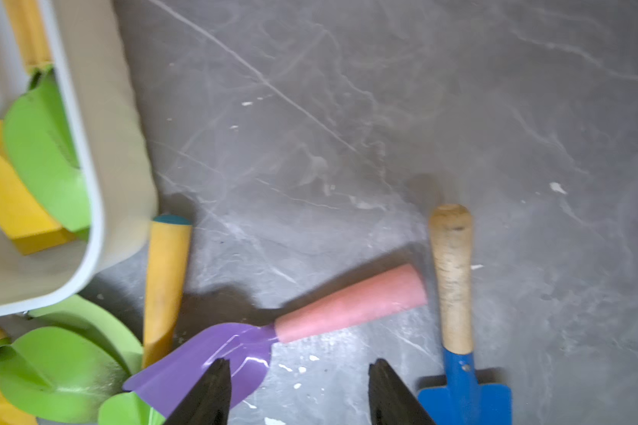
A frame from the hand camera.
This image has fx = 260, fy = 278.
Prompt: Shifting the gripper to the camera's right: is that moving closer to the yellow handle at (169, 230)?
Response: No

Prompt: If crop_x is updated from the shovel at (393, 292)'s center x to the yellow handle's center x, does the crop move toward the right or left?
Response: Left

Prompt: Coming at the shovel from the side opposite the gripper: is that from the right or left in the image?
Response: Right

